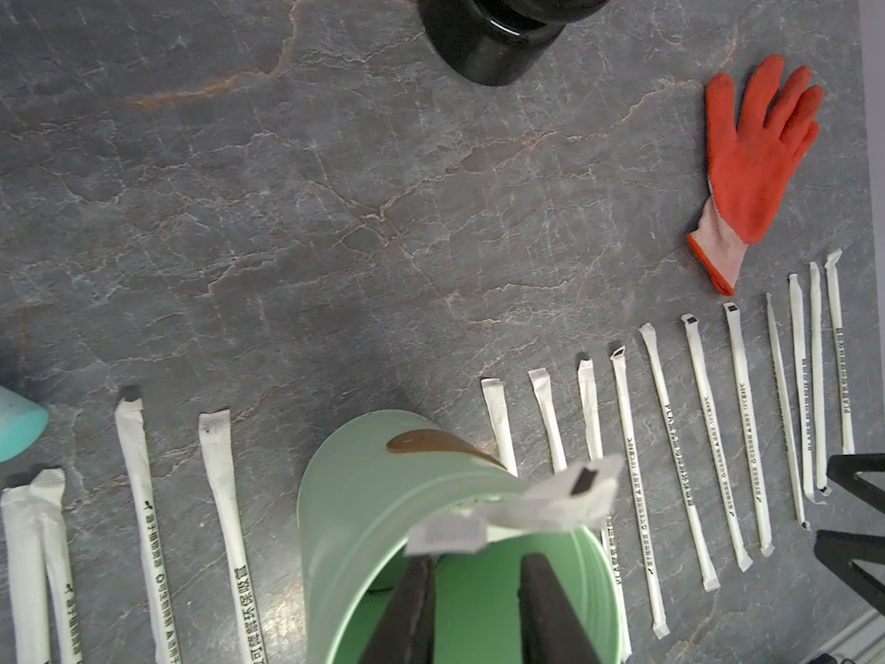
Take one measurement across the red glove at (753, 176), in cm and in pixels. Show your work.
Actual span ≈ 17.9 cm
Edges: (744, 255), (769, 57)
Apparent span = √((769 - 744)² + (255 - 57)²) = 200 px
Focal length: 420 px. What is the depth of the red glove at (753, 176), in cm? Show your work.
Distance from the camera = focal length × actual span / apparent span = 420 × 17.9 / 200 = 37.6 cm
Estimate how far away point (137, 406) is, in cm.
21.7
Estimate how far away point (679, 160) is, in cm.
37.2
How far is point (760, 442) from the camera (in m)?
0.417
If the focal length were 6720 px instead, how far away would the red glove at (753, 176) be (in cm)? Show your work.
Distance from the camera = focal length × actual span / apparent span = 6720 × 17.9 / 200 = 601.4 cm
